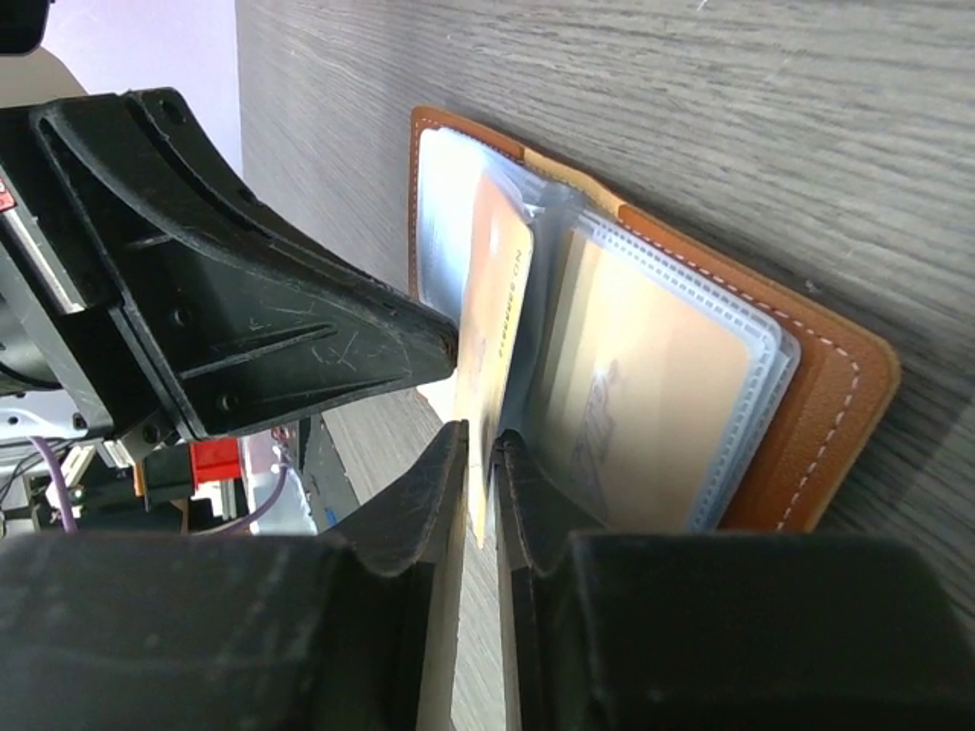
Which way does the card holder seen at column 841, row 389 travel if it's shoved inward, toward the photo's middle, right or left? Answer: left
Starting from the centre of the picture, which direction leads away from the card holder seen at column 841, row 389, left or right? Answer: left
